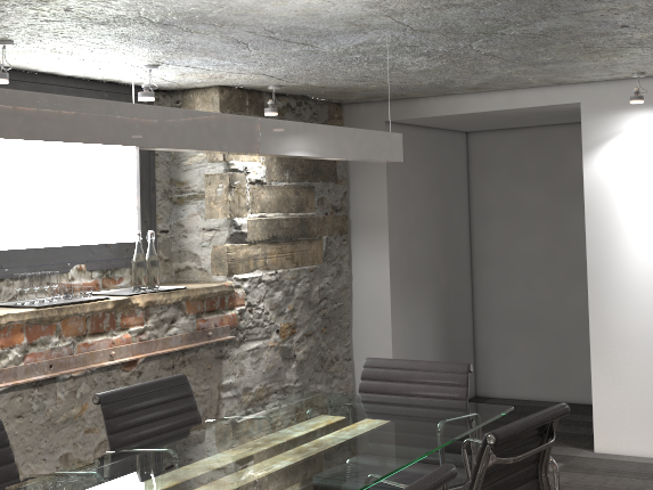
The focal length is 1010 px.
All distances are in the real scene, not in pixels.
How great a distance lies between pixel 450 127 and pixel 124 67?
10.0ft

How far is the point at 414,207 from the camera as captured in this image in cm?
688

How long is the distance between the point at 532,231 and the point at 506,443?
4700 mm

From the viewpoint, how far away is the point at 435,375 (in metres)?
4.01

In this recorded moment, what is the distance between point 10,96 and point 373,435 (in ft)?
5.54

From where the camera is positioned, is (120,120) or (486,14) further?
(486,14)

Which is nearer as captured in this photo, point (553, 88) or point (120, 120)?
point (120, 120)

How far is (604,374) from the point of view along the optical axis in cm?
587

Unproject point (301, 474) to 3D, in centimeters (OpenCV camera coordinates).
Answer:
(-7, 64, 290)

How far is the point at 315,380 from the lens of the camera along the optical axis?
20.6 feet

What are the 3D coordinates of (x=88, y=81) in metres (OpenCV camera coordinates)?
(-1.21, -0.83, 5.10)

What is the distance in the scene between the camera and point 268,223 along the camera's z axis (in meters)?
5.83

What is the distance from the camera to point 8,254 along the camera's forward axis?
4.67 metres

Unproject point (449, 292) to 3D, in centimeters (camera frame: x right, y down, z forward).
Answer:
(89, 34, 737)

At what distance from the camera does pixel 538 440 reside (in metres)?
3.11

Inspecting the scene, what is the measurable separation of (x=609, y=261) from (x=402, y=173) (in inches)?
61.1

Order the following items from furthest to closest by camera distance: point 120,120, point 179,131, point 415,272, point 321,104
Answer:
point 415,272
point 321,104
point 179,131
point 120,120

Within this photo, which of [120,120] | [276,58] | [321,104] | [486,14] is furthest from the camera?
[321,104]

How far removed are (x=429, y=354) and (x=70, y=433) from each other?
10.3ft

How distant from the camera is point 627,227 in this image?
18.9 feet

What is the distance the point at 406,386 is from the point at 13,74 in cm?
232

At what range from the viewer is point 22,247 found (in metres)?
4.78

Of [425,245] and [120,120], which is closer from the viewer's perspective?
[120,120]
